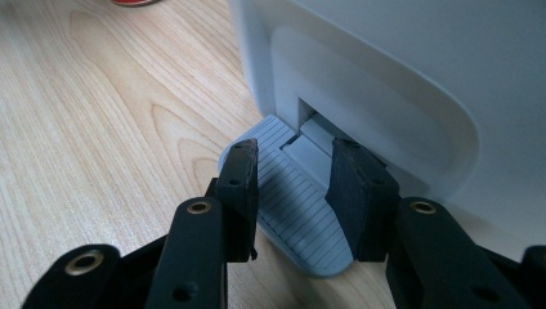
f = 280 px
Input: How far away from the viewer does the grey ribbed pedal at 290,206 sit? (in cm)
Output: 10.3
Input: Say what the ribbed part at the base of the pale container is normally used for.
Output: Opening a lid by foot
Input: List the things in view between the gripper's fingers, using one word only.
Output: Pedal
Input: How much distance separates the camera from the spot at 224,72? (in cm)
Output: 17.1
Input: Say whether the spot at 75,182 is located less than 30cm from the camera that shot this. (yes/no)
Output: yes
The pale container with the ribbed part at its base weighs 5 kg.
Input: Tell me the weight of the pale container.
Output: 5 kg
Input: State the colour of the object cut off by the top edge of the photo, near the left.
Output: The object is red.
Input: The spot at 227,188 is less than 10cm from camera, true? (yes/no)
Output: yes
